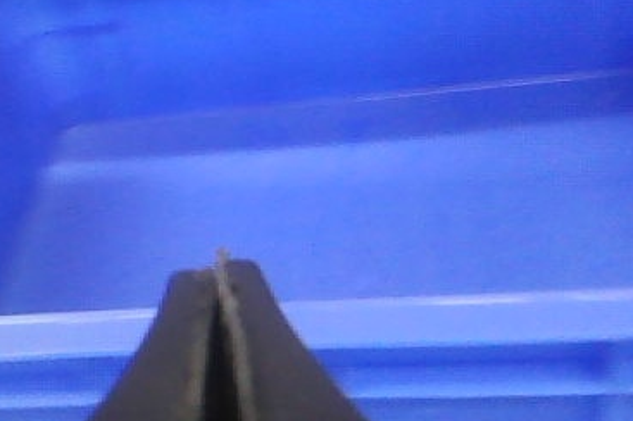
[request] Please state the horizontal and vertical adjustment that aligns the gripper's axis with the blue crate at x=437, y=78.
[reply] Right by 0.14 m; down by 0.11 m.
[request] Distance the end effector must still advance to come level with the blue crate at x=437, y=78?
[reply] 0.41 m.
